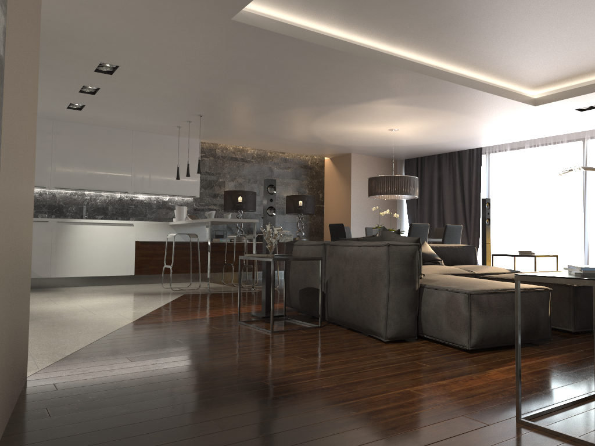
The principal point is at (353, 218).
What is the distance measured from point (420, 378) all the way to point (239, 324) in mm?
2100

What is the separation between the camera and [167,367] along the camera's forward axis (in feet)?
9.00

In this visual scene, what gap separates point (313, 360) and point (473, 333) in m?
1.00

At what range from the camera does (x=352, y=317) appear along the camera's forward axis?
12.5ft

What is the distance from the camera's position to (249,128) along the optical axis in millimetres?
8180

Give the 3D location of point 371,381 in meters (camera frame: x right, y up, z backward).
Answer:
(0.08, -0.80, -2.51)

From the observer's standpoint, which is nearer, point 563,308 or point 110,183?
point 563,308

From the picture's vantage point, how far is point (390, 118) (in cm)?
746

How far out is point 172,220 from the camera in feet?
29.7

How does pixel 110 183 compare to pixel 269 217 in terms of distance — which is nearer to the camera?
pixel 269 217

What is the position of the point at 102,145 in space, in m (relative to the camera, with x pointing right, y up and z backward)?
(-3.99, 1.15, -8.12)

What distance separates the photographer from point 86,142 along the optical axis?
798 cm

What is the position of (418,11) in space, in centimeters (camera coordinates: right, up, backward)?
(56, 179, -442)

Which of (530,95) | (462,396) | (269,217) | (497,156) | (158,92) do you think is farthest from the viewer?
(497,156)

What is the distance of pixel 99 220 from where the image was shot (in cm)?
773

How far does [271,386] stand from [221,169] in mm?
7757

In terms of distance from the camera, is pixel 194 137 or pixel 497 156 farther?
pixel 497 156

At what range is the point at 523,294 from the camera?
3365mm

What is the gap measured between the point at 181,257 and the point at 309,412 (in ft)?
22.8

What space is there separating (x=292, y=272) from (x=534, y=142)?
20.2ft

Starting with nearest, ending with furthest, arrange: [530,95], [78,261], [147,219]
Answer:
[530,95] → [78,261] → [147,219]

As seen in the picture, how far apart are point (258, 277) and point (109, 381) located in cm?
688

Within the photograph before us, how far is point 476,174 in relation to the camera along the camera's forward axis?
393 inches
